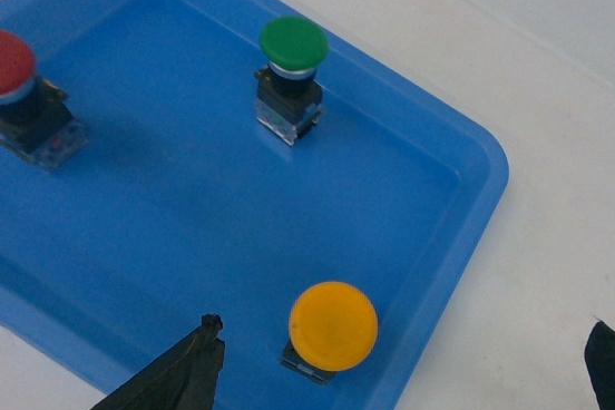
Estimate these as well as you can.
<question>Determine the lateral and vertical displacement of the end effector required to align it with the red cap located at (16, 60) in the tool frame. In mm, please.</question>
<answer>Left 171 mm / up 40 mm.</answer>
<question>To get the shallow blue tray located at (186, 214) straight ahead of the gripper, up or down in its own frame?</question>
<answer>Down.</answer>
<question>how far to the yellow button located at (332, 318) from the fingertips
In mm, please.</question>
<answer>Around 89 mm.</answer>
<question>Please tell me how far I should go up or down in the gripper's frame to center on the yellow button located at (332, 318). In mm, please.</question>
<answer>Down 52 mm.</answer>
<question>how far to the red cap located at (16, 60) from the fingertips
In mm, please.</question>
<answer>Around 223 mm.</answer>
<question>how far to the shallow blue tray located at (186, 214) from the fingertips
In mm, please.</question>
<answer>Around 205 mm.</answer>
